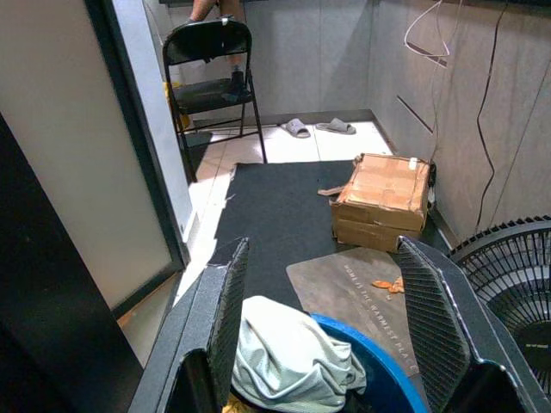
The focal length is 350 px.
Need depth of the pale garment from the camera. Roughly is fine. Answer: 410 mm.
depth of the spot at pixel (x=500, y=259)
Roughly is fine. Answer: 447 mm.
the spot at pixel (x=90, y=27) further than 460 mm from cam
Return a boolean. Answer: True
